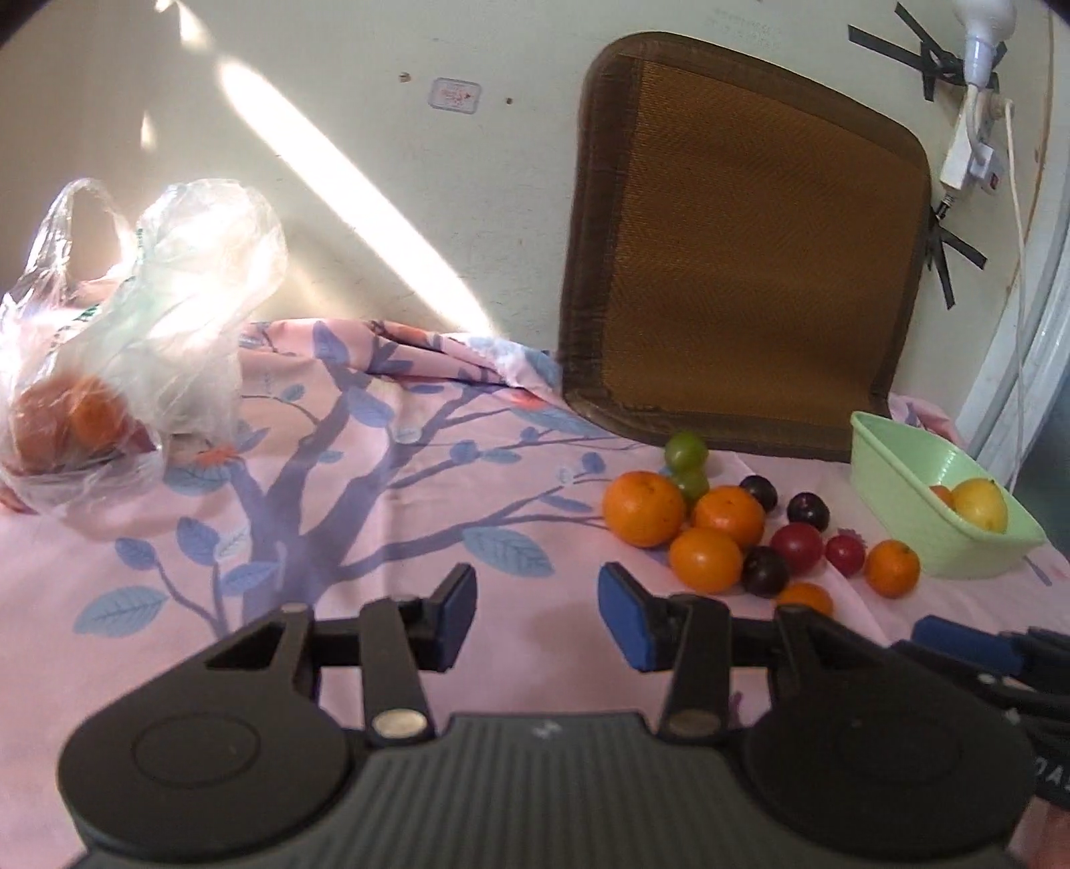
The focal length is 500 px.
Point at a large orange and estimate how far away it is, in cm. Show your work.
Pixel: (644, 508)
Endpoints: (607, 488), (679, 529)
Apparent size = sqrt((679 - 607)**2 + (529 - 488)**2) = 83 px
Actual size ~ 4.1 cm
Distance from the camera = focal length * actual size / apparent size = 500 * 4.1 / 83 = 24.7 cm
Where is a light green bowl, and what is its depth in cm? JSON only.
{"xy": [897, 460], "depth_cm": 29.2}
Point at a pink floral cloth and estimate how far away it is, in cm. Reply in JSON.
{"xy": [392, 454], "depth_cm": 26.7}
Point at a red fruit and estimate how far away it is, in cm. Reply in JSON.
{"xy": [796, 541], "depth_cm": 23.9}
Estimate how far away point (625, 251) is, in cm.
36.3
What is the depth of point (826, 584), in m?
0.242
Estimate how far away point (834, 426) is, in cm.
44.1
